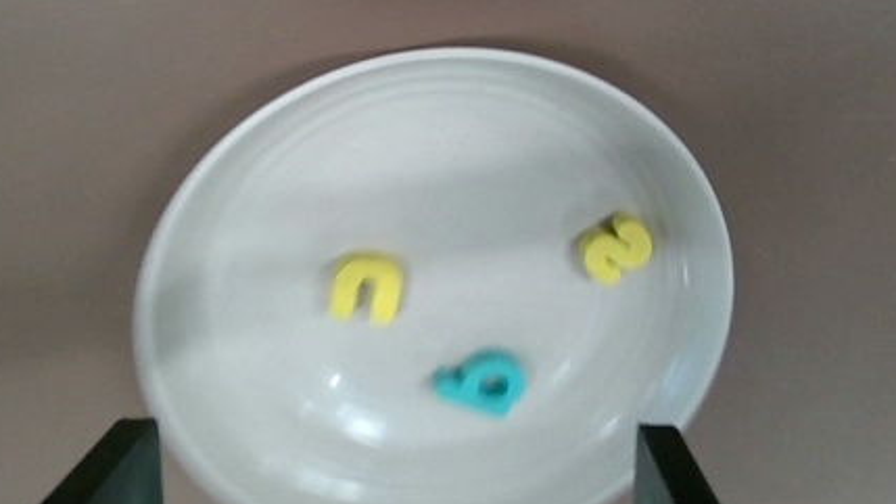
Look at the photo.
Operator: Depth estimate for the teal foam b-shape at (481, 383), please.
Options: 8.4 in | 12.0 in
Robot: 12.0 in
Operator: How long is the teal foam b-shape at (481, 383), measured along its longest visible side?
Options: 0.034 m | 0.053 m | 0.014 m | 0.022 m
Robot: 0.034 m
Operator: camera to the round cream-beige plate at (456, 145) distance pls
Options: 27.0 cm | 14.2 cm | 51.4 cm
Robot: 27.0 cm
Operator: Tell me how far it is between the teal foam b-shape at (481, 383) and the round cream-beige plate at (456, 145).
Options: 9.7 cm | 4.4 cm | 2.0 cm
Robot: 9.7 cm
